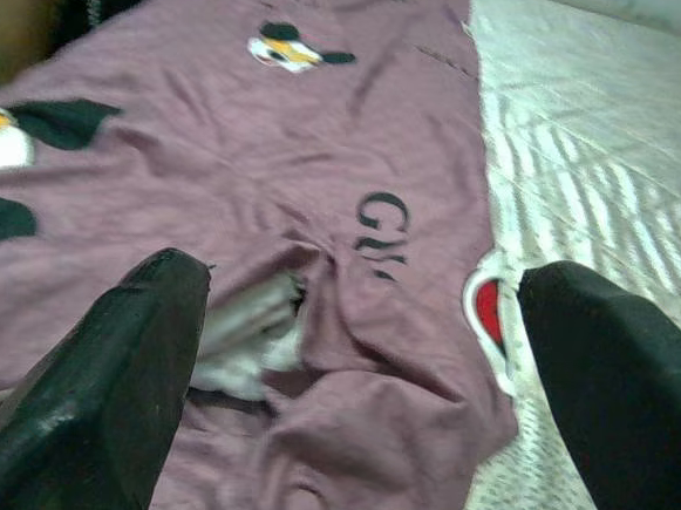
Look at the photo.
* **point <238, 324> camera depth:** 238 mm
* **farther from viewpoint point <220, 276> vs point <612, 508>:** point <220, 276>
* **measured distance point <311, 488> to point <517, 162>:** 484 mm
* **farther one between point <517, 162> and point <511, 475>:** point <517, 162>
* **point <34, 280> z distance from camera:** 226 mm
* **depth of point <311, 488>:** 192 mm
